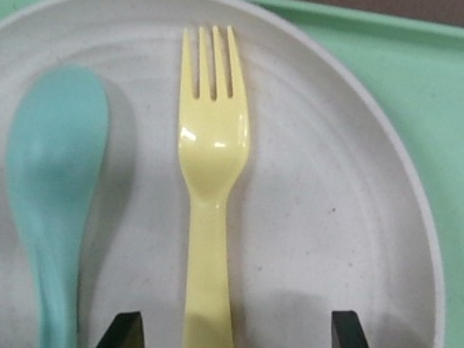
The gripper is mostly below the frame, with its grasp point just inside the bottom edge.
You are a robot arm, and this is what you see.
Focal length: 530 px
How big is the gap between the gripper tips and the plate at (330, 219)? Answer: roughly 4.8 cm
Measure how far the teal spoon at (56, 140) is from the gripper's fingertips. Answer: roughly 8.9 cm
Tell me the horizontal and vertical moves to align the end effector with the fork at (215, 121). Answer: left 0.8 cm, up 6.5 cm
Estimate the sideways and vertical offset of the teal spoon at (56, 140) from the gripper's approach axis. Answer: left 6.2 cm, up 5.8 cm
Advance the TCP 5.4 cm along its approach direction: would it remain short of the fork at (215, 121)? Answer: no
